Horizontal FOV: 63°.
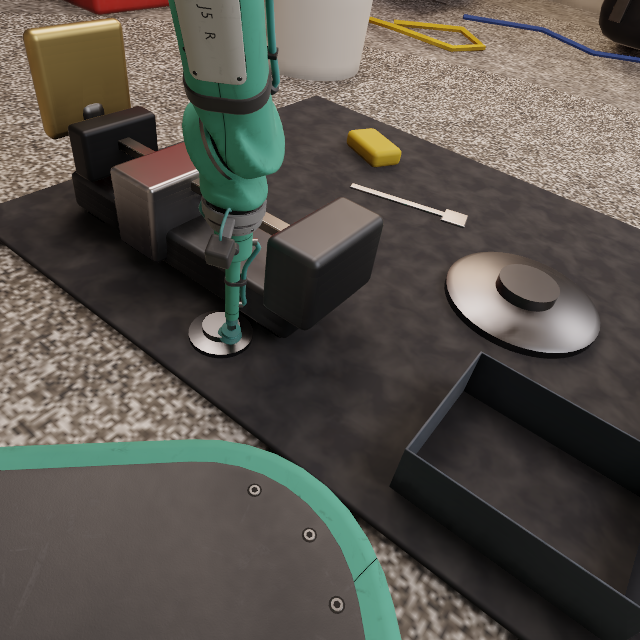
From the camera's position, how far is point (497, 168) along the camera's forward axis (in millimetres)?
1319

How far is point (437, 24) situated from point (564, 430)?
2.11 meters

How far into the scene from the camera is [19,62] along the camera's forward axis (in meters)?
1.41

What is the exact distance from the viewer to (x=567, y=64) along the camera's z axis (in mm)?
2167

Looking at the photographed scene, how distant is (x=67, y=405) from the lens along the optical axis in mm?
642

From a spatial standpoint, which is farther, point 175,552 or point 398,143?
point 398,143

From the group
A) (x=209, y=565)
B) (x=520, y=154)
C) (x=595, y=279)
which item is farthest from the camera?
(x=520, y=154)

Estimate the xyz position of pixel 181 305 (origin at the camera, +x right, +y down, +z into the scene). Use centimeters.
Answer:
(-20.7, -2.2, 78.0)

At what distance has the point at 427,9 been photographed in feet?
8.51

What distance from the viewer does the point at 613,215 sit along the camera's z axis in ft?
3.98

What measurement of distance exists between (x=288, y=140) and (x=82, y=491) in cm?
108.8

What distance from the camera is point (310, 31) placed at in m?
1.52

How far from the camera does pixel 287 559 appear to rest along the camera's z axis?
28.3 cm

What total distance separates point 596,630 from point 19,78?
1.61 metres

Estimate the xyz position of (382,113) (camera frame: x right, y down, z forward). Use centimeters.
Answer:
(17.8, -58.8, 149.0)

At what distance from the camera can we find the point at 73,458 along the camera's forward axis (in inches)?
12.20

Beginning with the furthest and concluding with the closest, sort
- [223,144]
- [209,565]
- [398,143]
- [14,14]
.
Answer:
[14,14], [398,143], [223,144], [209,565]

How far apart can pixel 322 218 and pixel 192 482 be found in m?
0.43

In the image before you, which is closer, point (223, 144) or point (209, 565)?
point (209, 565)

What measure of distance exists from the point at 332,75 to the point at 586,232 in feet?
3.06

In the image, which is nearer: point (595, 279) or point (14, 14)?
point (595, 279)

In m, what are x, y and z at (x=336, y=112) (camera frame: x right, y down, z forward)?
(0.045, -0.562, 1.416)

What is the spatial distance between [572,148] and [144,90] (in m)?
1.19
